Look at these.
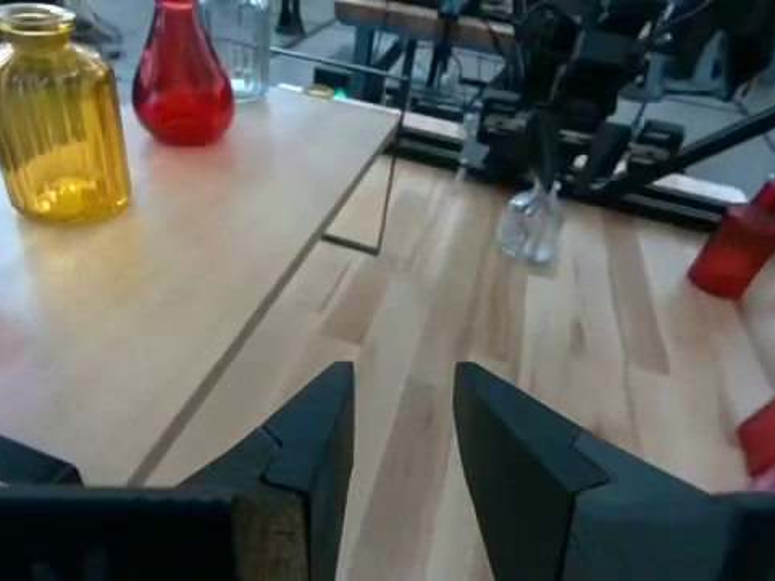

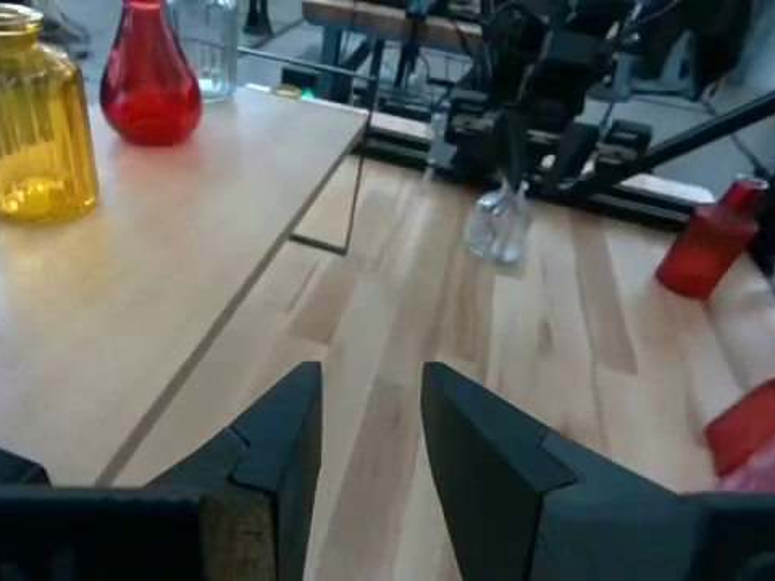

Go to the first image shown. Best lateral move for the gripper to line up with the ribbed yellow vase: left.
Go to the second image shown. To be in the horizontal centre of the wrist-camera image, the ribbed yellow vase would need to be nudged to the right.
